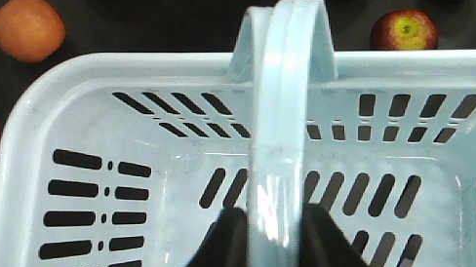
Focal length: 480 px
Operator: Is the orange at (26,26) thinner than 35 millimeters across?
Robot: no
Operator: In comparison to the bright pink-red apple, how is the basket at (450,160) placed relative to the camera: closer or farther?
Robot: closer
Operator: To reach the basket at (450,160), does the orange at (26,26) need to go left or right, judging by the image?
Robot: right
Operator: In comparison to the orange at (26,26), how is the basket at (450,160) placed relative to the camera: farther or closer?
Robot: closer
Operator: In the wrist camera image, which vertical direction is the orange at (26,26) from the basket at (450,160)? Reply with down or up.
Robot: up
